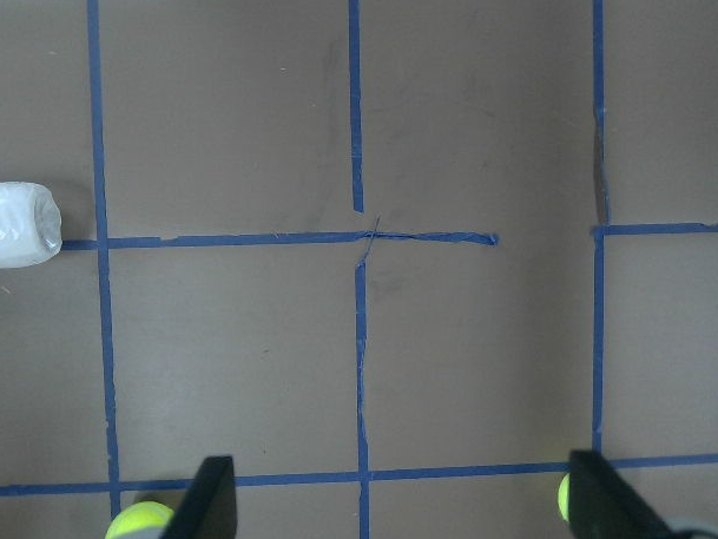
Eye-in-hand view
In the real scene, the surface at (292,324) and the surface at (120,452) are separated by 0.210 meters, point to point.
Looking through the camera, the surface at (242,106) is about 0.518 meters away.
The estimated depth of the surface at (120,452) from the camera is 0.535 meters.
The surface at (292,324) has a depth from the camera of 0.535 meters.
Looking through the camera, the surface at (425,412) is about 0.547 meters away.
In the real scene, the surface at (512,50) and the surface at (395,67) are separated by 0.114 meters, point to point.
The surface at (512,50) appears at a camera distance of 0.526 meters.
